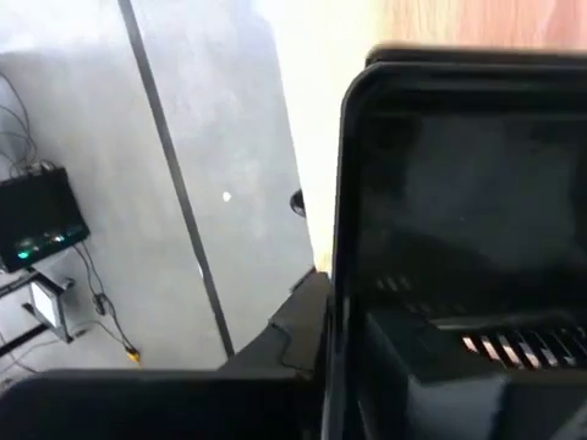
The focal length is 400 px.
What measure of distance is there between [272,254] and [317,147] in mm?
1501

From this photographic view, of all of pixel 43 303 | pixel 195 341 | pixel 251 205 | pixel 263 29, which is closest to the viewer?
pixel 263 29

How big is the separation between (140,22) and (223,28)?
43.9 centimetres

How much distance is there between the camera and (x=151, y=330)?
2.659m

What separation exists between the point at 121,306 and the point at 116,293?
0.103 metres

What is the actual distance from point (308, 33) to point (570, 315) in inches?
7.59

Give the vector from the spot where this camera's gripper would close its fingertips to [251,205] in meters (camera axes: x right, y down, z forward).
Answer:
(-0.191, -0.079, 1.581)

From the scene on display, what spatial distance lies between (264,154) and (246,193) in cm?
21.9

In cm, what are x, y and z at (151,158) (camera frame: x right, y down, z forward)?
(-68.9, -29.9, 194.0)

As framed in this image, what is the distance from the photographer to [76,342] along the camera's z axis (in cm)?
344.2

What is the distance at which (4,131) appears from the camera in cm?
256.0

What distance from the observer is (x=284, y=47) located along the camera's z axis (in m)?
0.241

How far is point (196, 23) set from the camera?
146.4 centimetres

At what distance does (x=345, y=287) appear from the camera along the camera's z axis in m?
0.094

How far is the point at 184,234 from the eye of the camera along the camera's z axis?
203.1 cm

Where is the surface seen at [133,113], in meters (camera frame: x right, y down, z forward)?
(-0.743, -0.498, 1.867)

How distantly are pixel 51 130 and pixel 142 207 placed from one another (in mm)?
756

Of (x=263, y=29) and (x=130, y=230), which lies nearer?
(x=263, y=29)

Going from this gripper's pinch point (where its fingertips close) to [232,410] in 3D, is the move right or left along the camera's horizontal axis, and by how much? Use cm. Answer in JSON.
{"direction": "left", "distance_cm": 1.9}

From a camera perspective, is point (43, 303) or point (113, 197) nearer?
point (113, 197)

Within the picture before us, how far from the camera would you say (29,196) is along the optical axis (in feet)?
7.713

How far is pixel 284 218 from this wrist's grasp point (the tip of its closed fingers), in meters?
1.506

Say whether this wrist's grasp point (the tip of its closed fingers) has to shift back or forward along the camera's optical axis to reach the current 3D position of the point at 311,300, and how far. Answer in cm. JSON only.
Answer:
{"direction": "back", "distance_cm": 2.5}

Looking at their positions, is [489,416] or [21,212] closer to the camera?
[489,416]

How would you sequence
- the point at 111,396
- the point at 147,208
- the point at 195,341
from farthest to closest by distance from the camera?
the point at 195,341
the point at 147,208
the point at 111,396

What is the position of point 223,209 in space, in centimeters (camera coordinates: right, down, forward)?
(-31.6, -4.6, 179.9)

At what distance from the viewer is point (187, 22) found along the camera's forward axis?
1.482m
